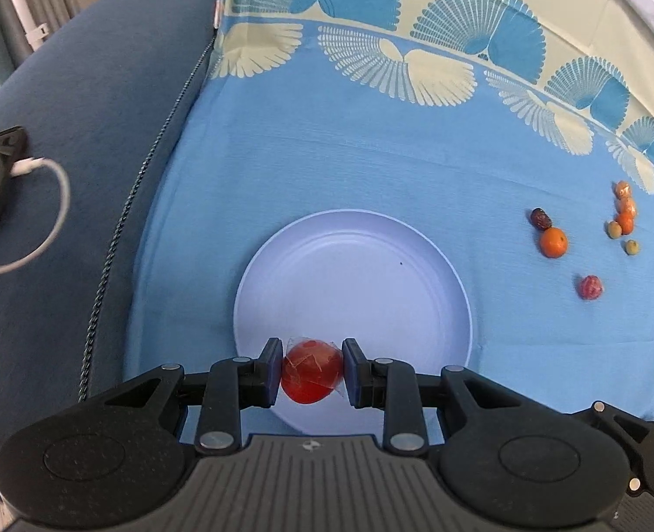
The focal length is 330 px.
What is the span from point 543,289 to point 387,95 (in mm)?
334

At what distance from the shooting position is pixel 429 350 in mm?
271

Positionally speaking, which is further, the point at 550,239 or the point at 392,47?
the point at 392,47

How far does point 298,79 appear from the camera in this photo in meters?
0.410

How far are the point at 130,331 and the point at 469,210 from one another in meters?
0.370

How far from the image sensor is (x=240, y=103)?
1.235ft

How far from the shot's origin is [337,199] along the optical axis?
0.333 m

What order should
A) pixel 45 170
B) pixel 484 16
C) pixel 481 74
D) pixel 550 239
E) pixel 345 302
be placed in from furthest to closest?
pixel 481 74 > pixel 484 16 > pixel 550 239 > pixel 345 302 > pixel 45 170

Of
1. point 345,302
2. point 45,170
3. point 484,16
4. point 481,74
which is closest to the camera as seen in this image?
point 45,170

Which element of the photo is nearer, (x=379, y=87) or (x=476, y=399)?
(x=476, y=399)

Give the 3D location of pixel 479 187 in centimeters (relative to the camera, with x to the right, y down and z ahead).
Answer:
(19.2, -9.8, 36.7)

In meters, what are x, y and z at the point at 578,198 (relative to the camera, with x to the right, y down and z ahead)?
(0.401, -0.106, 0.392)

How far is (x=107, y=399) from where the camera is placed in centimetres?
6.7

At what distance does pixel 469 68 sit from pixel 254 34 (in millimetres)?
379

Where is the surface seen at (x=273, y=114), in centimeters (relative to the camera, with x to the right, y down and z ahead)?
(-6.7, -19.1, 37.5)

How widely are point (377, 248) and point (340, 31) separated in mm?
396

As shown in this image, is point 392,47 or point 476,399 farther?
point 392,47

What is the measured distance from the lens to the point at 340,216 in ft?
0.969

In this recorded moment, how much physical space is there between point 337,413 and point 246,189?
233mm

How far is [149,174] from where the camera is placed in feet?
0.931

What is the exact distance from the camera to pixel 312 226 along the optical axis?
29.1 cm

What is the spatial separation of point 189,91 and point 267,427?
1.298 ft

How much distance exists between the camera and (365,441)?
6.1cm
